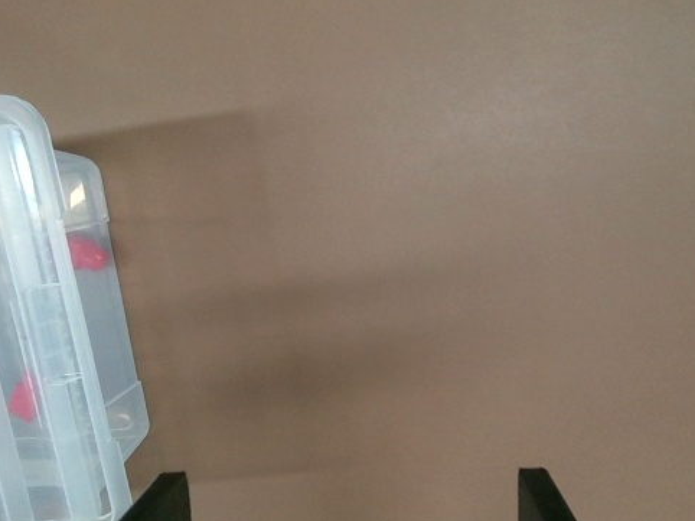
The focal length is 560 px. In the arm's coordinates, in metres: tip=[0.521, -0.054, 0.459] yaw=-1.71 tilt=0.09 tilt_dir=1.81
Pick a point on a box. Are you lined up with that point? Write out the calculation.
Box: at (56, 313)
Spot straight below the gripper: (413, 269)
Error right in the image ≈ -0.274 m
Error up in the image ≈ -0.009 m
Image right, in the arm's axes = (cos(yaw), sin(yaw)) = (cos(-1.71), sin(-1.71)) = (-0.139, -0.990)
Image up, in the arm's axes = (-sin(yaw), cos(yaw)) = (0.990, -0.139)
Move = error right × image right + error up × image up = -0.274 × (-0.139, -0.990) + (-0.009) × (0.990, -0.139) = (0.029, 0.273) m
Goal = tip + move = (0.521, -0.054) + (0.029, 0.273) = (0.550, 0.219) m
Distance to move = √(0.029² + 0.273²) = 0.275 m
Lined up (within 0.02 m)? 0.275 ≥ 0.02, so no
